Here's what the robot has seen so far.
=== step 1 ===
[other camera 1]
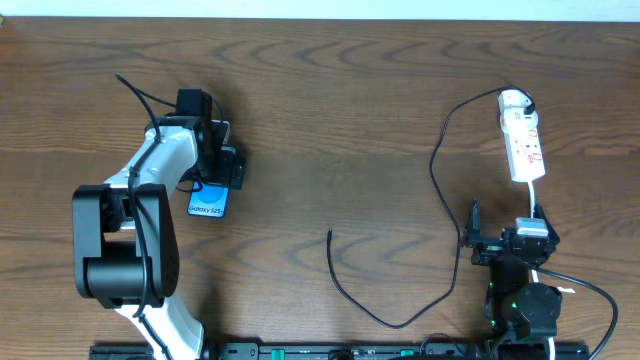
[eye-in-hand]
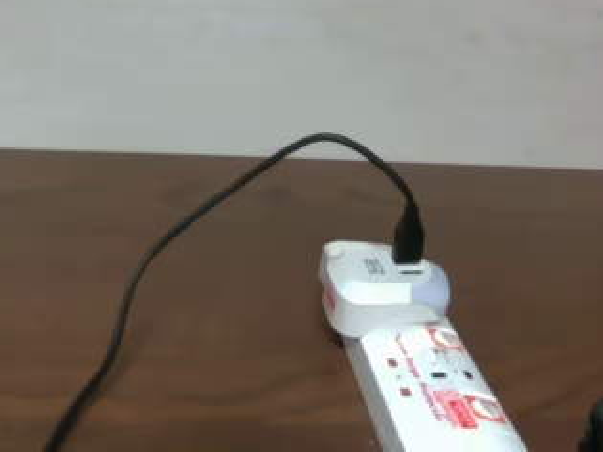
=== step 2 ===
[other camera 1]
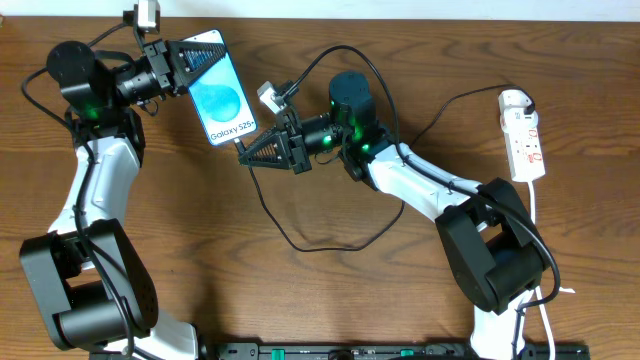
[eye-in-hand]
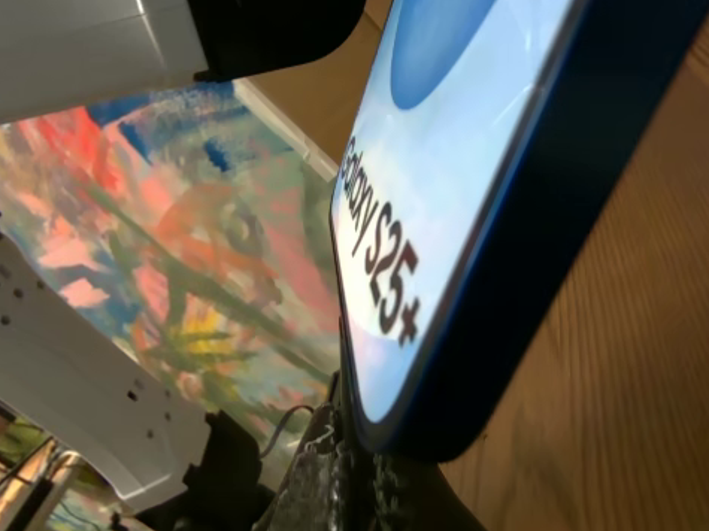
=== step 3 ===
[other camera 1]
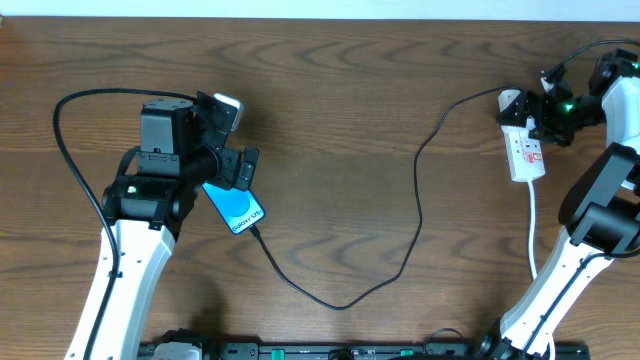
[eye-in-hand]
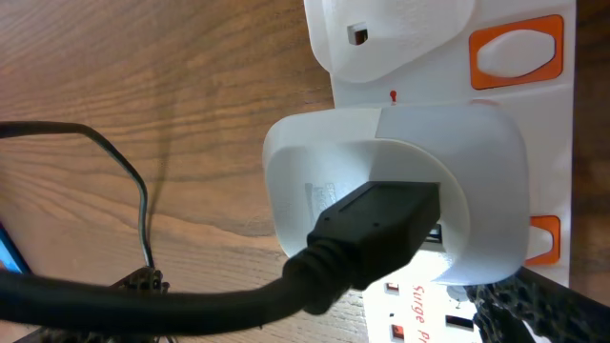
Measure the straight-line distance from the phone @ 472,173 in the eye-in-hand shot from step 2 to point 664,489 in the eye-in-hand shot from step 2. 30.1 cm
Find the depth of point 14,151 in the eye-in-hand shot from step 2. 99.8 cm
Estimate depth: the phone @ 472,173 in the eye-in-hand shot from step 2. 4.7 cm
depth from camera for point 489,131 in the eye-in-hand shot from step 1 66.9 cm
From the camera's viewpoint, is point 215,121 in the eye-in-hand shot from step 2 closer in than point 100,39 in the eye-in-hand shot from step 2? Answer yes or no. no
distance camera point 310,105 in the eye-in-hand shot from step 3 14.2 cm
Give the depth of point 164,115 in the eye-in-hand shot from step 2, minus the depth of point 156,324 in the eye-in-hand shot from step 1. 48.5 cm
